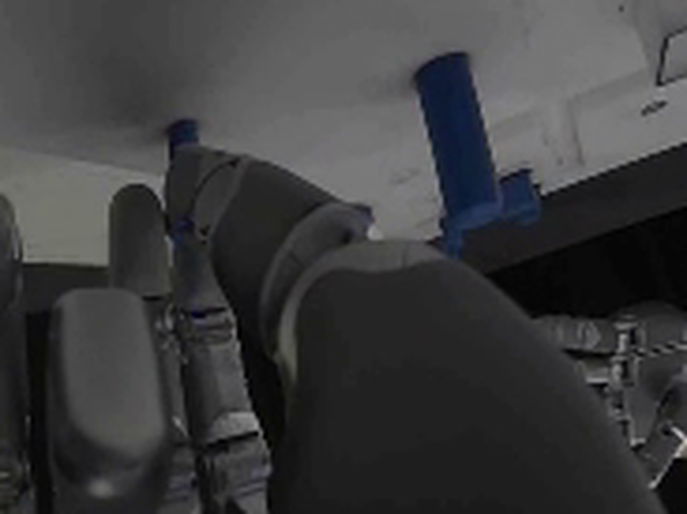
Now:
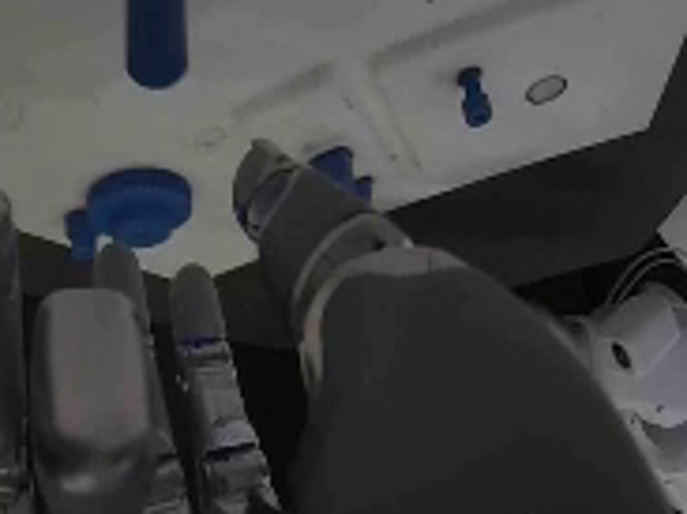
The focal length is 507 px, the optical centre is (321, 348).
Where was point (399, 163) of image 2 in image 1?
[565, 164]
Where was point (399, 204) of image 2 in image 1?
[551, 190]
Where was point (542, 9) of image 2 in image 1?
out of view
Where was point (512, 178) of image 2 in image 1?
[657, 157]
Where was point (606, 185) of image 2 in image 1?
out of view
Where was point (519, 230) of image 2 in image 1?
[650, 189]
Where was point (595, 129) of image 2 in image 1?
out of view
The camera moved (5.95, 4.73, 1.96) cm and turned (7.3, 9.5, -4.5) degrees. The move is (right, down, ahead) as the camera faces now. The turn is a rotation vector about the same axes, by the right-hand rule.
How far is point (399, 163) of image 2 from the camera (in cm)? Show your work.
Same point in image 1: (565, 164)
Lens distortion: too large to triangulate
Estimated depth ≈ 29.3 cm
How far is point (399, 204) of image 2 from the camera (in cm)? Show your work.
Same point in image 1: (551, 190)
Lens distortion: too large to triangulate
Estimated depth ≈ 34.8 cm
